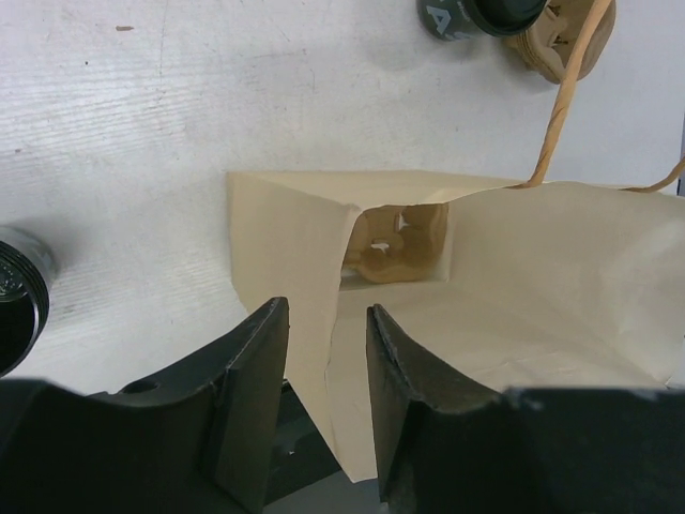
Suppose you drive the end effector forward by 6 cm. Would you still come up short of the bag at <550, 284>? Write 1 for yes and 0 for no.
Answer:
1
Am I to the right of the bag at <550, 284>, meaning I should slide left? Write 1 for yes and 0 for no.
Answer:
0
